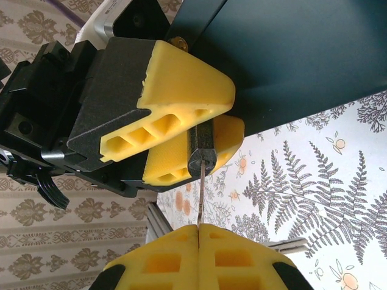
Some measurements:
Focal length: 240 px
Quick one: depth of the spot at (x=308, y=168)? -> 8.2 inches
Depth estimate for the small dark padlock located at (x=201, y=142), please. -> 3.9 inches
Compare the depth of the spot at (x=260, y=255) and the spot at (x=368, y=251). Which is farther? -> the spot at (x=368, y=251)
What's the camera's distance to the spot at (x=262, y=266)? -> 2.4 inches
